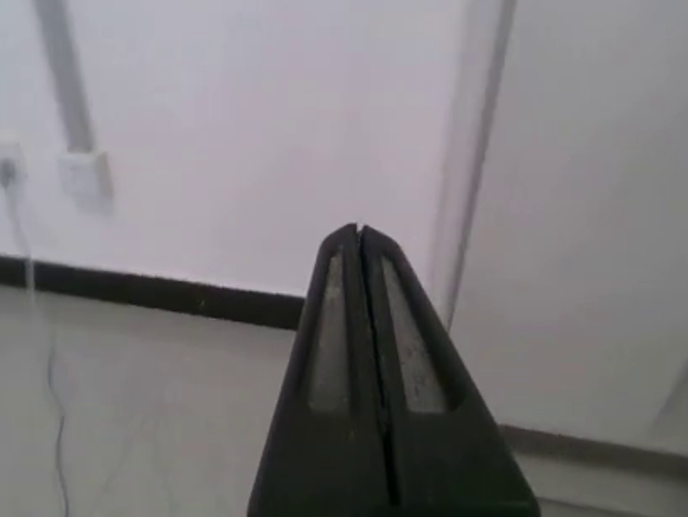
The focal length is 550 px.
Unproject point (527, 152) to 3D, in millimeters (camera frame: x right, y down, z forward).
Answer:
(123, -72, 377)

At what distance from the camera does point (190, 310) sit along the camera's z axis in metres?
0.752

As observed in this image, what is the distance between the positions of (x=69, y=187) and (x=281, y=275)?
0.291 meters

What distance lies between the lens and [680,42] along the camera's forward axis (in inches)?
13.11

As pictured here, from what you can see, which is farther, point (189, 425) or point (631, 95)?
point (189, 425)

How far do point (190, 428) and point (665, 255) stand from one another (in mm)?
500

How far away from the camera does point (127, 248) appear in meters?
0.731

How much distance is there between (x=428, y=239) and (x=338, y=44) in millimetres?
243

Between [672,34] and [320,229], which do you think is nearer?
[672,34]

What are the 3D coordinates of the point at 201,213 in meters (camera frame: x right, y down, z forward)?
(-0.182, -0.058, 0.686)

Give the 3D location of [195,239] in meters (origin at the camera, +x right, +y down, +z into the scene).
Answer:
(-0.194, -0.024, 0.706)

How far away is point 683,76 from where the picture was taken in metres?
0.342

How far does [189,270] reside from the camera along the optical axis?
731mm

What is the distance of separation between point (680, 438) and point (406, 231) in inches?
13.46

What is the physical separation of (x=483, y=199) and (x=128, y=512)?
1.500 feet

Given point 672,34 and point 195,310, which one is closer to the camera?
point 672,34

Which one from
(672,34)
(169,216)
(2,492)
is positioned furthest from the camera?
(169,216)

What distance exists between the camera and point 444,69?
0.564m

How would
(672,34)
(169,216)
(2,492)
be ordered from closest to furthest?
(672,34) < (2,492) < (169,216)

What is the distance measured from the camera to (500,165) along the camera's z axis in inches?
15.13

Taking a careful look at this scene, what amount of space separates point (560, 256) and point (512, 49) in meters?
0.158

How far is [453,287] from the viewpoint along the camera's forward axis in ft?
1.464

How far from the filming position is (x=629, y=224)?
0.397m
